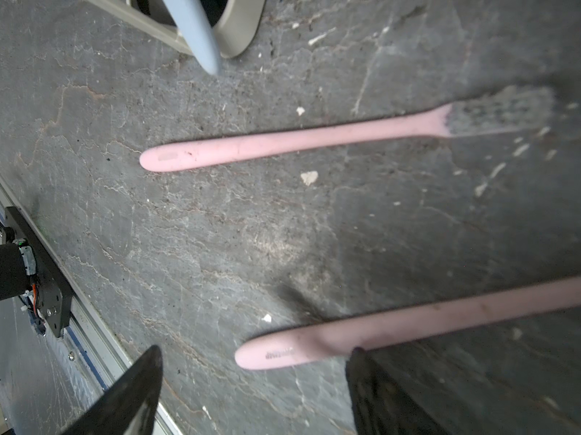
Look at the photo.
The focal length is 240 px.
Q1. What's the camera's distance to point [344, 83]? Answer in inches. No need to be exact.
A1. roughly 4 in

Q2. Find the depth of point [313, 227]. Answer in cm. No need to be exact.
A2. roughly 11 cm

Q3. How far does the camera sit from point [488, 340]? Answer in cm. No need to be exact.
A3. roughly 9 cm

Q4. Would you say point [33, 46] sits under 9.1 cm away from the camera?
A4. no

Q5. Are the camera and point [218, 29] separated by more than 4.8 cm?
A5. yes

